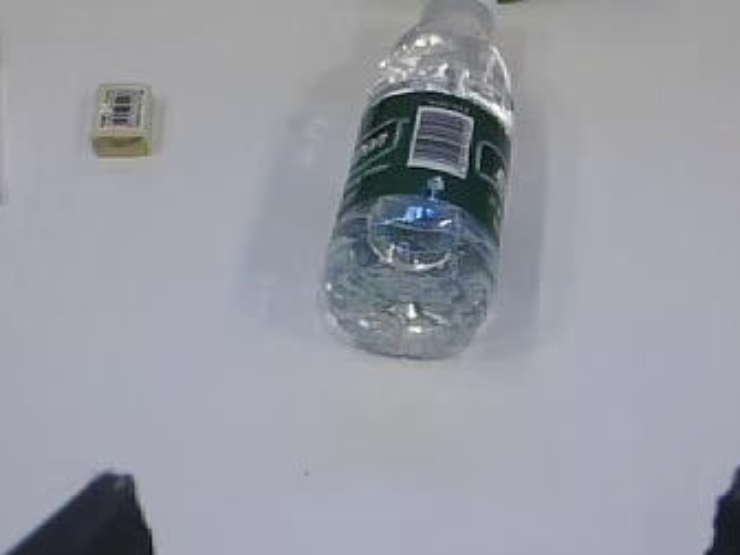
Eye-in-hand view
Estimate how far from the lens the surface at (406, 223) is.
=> ~0.36 m
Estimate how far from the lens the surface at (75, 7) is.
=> ~0.52 m
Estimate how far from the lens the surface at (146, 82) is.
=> ~0.48 m
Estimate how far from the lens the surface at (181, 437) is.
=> ~0.37 m
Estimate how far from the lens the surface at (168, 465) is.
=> ~0.37 m
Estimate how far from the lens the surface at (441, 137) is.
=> ~0.38 m
